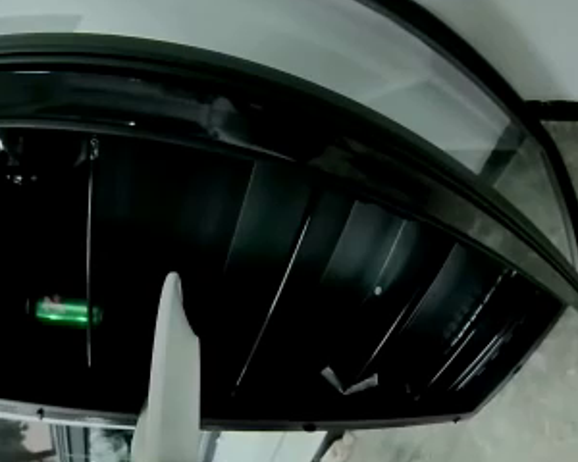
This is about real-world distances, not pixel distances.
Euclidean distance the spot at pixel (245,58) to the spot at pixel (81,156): 6 in
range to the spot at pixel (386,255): 27 in
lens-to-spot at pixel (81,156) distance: 8 in
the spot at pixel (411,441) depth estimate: 28 in
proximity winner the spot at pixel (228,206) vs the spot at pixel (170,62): the spot at pixel (170,62)
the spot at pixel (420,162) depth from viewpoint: 8 in
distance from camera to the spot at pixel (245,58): 6 in
